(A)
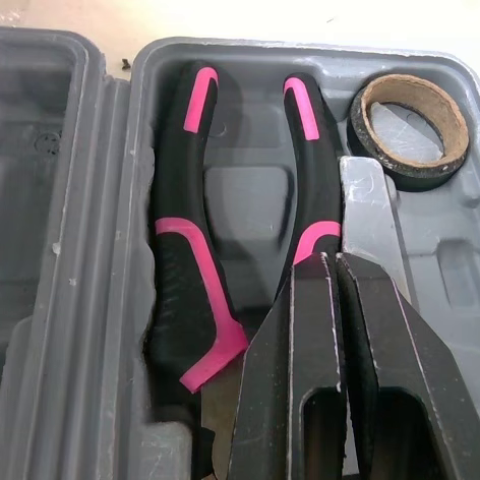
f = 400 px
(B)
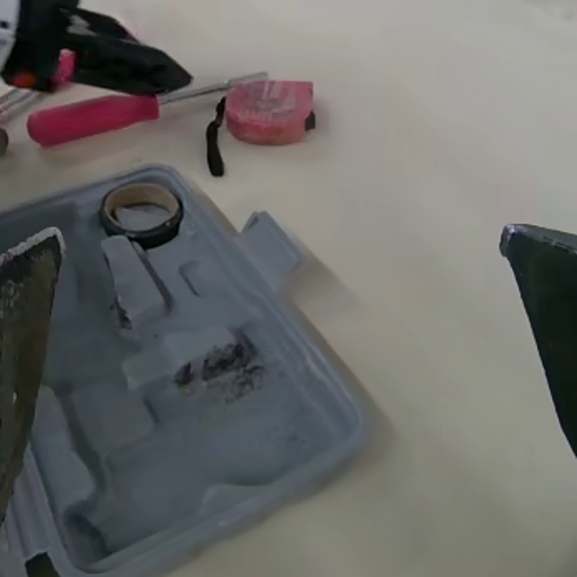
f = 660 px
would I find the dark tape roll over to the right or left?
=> left
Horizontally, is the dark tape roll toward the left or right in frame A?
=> right
